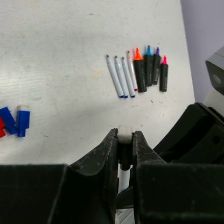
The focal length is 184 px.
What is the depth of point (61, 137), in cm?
27.7
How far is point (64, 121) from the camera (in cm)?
28.1
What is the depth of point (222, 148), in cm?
14.8
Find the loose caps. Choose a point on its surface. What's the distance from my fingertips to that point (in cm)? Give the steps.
Where the fingertips would meet: at (127, 134), depth ≈ 14.9 cm
Loose caps: at (8, 121), depth ≈ 21.3 cm
Forward = object depth - fingertip depth = 21.3 - 14.9 = 6.4 cm
Right of the fingertips ≈ -14.3 cm
Down from the fingertips ≈ -0.8 cm
Total distance = √(forward² + right² + down²) = √(6.4² + (-14.3)² + (-0.8)²) = 15.7 cm
